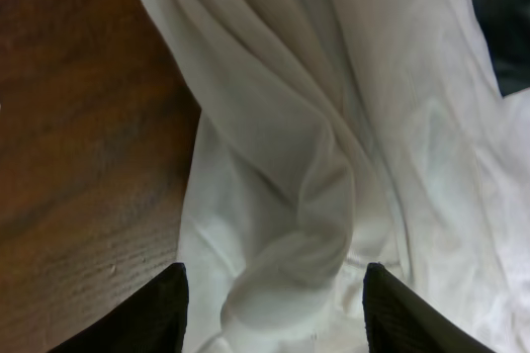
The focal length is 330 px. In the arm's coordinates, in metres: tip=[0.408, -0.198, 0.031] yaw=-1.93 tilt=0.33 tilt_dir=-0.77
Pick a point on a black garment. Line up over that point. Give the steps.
Black garment: pixel (511, 9)
Spot straight below the gripper: (274, 290)
Offset right in the picture ≈ 0.083 m
Offset up in the picture ≈ 0.088 m
Picture right, in the arm's axes = (cos(yaw), sin(yaw)) = (cos(-1.93), sin(-1.93)) = (-0.352, -0.936)
Picture up, in the arm's axes = (-sin(yaw), cos(yaw)) = (0.936, -0.352)
Move = offset right × picture right + offset up × picture up = 0.083 × (-0.352, -0.936) + 0.088 × (0.936, -0.352) = (0.053, -0.109) m
Goal = tip + move = (0.408, -0.198) + (0.053, -0.109) = (0.461, -0.307) m
Length of the move = √(0.053² + (-0.109)²) = 0.121 m
Already lined up (within 0.02 m)? 0.121 ≥ 0.02, so no
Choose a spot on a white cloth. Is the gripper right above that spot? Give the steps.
White cloth: pixel (371, 161)
Spot straight below the gripper: (274, 290)
Offset right in the picture ≈ 0.035 m
Offset up in the picture ≈ 0.035 m
Picture right, in the arm's axes = (cos(yaw), sin(yaw)) = (cos(-1.93), sin(-1.93)) = (-0.352, -0.936)
Picture up, in the arm's axes = (-sin(yaw), cos(yaw)) = (0.936, -0.352)
Move = offset right × picture right + offset up × picture up = 0.035 × (-0.352, -0.936) + 0.035 × (0.936, -0.352) = (0.020, -0.045) m
Goal = tip + move = (0.408, -0.198) + (0.020, -0.045) = (0.428, -0.243) m
Length of the move = √(0.020² + (-0.045)²) = 0.049 m
Lined up (within 0.02 m)? 0.049 ≥ 0.02, so no
